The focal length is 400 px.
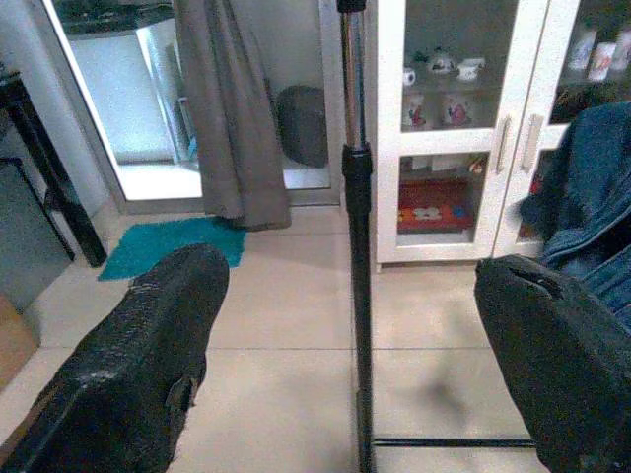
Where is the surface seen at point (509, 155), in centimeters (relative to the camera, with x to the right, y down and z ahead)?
(46.5, -20.4, 96.8)

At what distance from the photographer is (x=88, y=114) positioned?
1.352 meters

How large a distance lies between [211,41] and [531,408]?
4.037 feet

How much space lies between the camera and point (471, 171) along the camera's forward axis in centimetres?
103.8

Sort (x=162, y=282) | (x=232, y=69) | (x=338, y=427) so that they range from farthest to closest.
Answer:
(x=232, y=69) → (x=338, y=427) → (x=162, y=282)

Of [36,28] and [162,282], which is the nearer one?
[162,282]

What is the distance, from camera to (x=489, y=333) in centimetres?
9.5

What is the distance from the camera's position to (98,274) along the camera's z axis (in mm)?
1314

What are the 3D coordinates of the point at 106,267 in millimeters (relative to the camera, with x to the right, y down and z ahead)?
(-711, 96, 1338)

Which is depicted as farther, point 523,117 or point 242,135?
point 242,135

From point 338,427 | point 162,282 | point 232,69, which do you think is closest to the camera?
point 162,282

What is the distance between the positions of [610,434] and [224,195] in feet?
4.264

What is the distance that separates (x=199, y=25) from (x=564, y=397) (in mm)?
1227

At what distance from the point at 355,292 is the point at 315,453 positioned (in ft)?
1.573

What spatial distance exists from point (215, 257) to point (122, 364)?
3.8cm

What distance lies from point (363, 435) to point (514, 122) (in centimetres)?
76.3

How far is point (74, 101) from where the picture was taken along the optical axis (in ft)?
4.332

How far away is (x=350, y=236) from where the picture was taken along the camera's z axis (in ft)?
1.549

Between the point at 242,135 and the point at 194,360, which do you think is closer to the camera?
the point at 194,360

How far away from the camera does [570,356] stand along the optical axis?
0.222 feet

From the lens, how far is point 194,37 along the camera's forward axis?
1090 mm

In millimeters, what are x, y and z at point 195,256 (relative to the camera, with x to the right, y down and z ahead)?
(-27, 4, 87)

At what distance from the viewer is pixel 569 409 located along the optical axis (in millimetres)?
67
